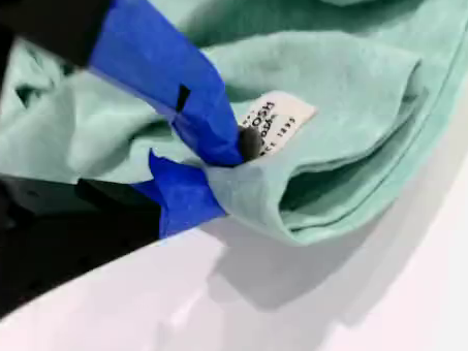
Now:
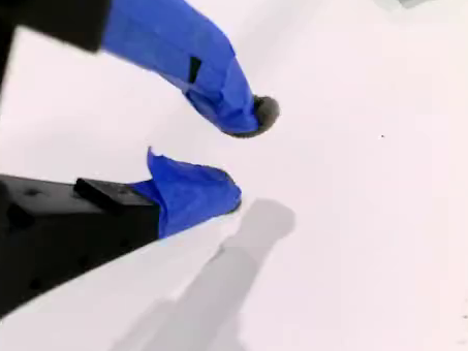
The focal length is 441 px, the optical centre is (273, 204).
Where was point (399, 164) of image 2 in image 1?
[172, 347]
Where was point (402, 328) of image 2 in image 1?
out of view
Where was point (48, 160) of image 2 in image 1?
out of view
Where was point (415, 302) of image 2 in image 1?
out of view
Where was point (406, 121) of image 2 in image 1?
[176, 288]
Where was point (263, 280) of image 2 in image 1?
out of view
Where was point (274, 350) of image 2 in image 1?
out of view
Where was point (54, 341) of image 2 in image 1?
out of view
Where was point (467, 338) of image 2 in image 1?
out of view
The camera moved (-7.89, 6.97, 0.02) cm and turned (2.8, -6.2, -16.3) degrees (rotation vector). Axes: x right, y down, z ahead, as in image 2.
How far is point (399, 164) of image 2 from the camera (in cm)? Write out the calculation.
Same point in image 1: (172, 347)
Lens distortion: too large to triangulate
Depth by eye ≈ 15.9 cm
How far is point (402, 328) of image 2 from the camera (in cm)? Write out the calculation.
Same point in image 1: out of view, so can't triangulate
Depth by eye ≈ 12.5 cm
